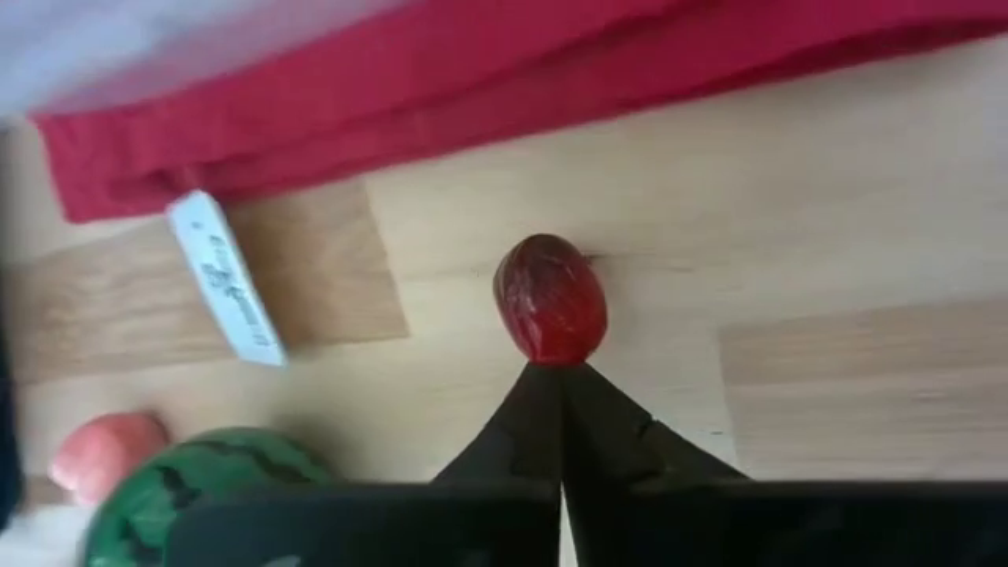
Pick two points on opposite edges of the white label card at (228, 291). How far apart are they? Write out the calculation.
Physical span ~ 4.9 cm
Opposite edges: (186, 196), (261, 364)
Span in pixels = sqrt((261 - 186)**2 + (364 - 196)**2) = 184 px
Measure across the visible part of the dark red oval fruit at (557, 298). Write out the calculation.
Physical span ~ 2.0 cm
Opposite edges: (504, 324), (597, 280)
Span in pixels = sqrt((597 - 504)**2 + (324 - 280)**2) = 103 px
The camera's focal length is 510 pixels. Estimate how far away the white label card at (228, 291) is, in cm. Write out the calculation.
Depth = focal length * physical span / span in pixels = 510 * 4.9 / 184 = 13.6 cm
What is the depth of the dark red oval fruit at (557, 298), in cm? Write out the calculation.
Depth = focal length * physical span / span in pixels = 510 * 2.0 / 103 = 9.9 cm
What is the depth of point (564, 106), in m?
0.096
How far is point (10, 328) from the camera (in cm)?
19.4
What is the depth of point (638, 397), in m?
0.116
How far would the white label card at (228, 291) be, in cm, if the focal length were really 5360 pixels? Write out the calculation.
Depth = focal length * physical span / span in pixels = 5360 * 4.9 / 184 = 142.7 cm
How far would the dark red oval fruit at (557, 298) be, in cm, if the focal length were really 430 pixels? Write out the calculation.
Depth = focal length * physical span / span in pixels = 430 * 2.0 / 103 = 8.3 cm
